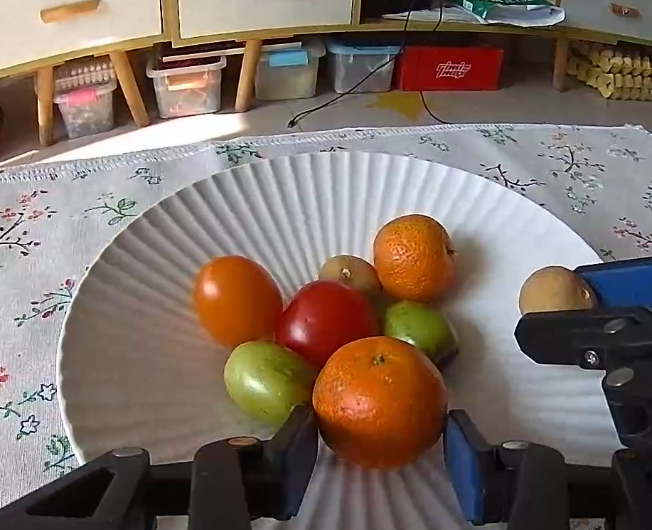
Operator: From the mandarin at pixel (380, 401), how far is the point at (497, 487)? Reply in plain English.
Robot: Around 0.045 m, point to point.
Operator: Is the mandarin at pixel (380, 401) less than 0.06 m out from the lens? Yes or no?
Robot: no
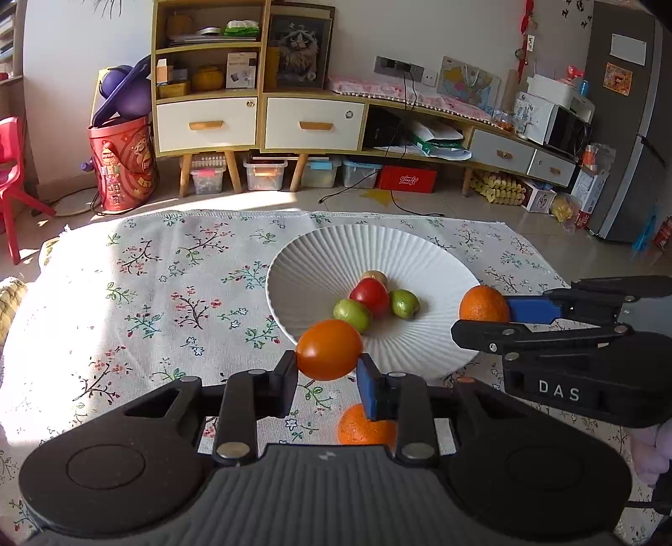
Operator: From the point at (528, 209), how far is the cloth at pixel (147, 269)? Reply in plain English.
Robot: Around 1.895 m, point to point.
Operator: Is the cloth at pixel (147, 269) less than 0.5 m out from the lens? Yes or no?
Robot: yes
